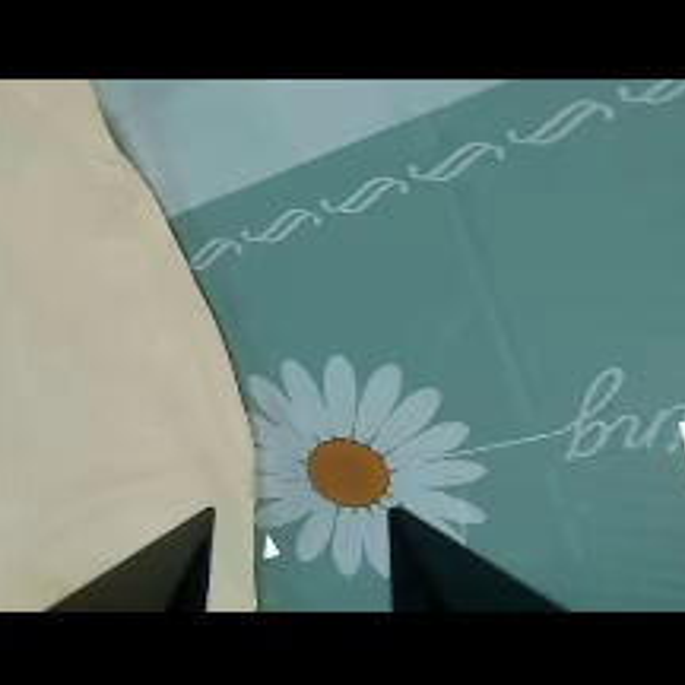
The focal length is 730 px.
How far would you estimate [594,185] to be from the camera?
27.0 cm

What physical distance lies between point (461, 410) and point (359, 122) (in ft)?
0.41

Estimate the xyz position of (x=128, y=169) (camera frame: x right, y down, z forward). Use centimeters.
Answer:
(-8.7, -7.1, 29.6)

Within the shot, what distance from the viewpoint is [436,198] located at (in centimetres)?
28.0

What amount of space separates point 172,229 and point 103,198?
1.26 inches

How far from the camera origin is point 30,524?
39.6 cm

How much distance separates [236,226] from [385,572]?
18.4 cm

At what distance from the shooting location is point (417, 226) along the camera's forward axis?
0.936ft

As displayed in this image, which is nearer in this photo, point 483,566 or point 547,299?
point 483,566

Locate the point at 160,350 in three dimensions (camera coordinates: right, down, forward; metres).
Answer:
(-0.084, 0.004, 0.332)

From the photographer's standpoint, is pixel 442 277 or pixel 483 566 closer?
pixel 483 566

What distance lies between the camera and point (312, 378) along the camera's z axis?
319 millimetres

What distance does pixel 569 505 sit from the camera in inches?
12.67

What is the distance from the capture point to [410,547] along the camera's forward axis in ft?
0.56

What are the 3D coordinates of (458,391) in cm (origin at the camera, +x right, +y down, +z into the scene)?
(4.9, 2.1, 30.9)

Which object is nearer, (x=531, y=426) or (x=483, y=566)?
(x=483, y=566)

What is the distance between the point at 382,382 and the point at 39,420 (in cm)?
18.3

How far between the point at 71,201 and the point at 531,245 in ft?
0.62

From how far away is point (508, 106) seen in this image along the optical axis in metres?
0.26

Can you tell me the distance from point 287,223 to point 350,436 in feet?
0.33

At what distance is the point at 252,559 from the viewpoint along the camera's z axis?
0.37m
